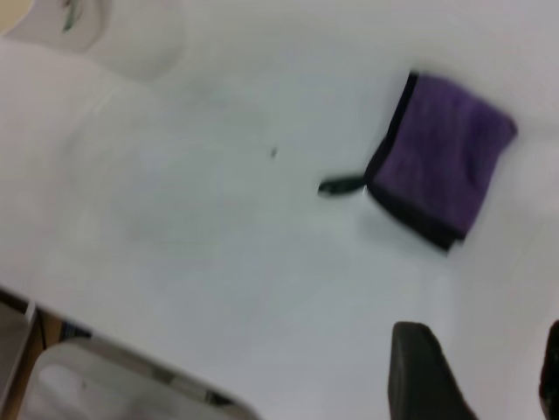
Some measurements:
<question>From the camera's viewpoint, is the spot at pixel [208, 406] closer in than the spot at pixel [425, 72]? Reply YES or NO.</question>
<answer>NO</answer>
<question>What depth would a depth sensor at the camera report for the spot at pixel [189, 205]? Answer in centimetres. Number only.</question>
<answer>51.6</answer>
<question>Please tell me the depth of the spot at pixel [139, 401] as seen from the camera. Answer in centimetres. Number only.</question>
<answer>54.1</answer>
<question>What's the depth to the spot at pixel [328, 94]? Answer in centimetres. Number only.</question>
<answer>47.2</answer>
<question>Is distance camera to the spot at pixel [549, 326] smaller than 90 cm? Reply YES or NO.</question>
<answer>YES</answer>
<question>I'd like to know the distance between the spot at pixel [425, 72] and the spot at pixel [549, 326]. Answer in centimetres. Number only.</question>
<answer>24.3</answer>
